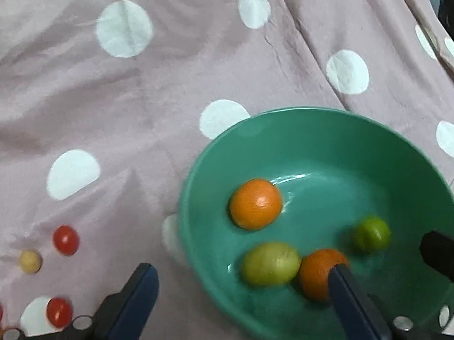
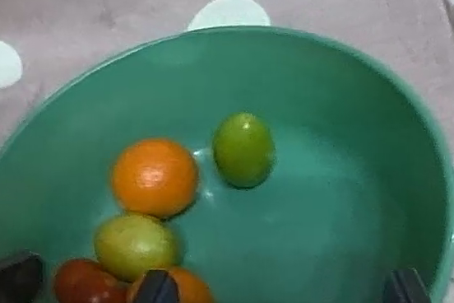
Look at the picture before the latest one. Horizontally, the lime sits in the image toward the right.
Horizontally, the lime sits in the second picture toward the left.
